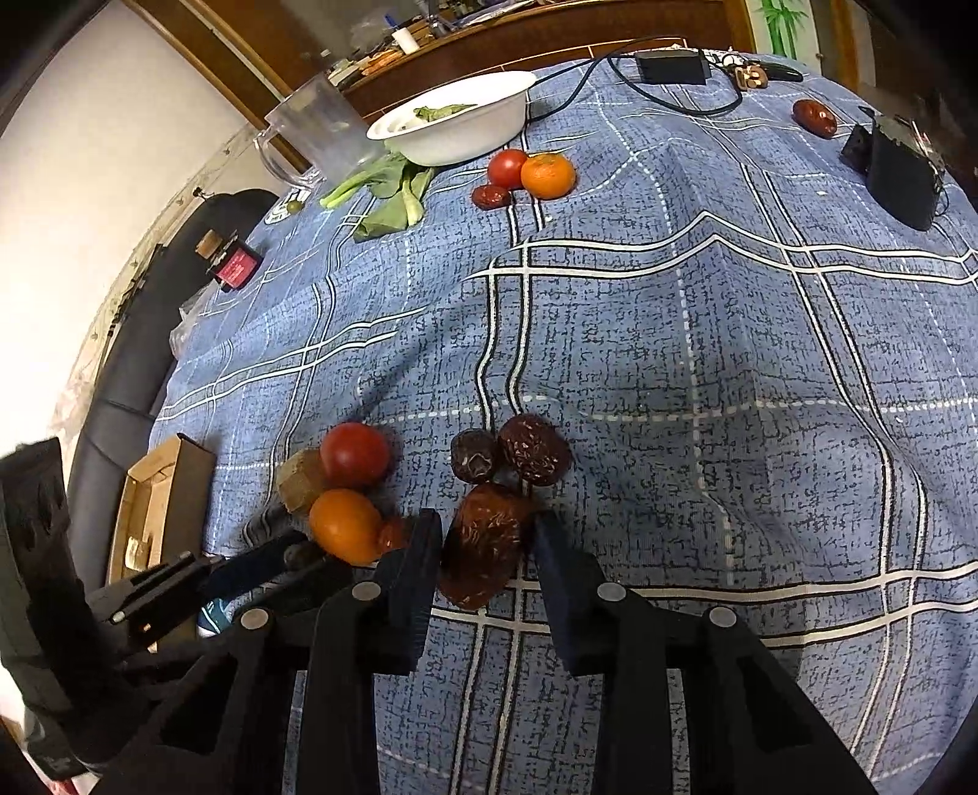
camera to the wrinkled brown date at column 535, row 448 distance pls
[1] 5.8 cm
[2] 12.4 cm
2
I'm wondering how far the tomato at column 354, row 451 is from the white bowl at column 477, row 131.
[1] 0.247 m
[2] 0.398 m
1
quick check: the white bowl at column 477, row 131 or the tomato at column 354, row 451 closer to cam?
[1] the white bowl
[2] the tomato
2
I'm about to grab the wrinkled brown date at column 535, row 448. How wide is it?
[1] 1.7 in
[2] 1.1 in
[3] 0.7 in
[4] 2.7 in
3
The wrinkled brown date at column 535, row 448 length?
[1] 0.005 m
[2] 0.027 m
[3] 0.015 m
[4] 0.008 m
2
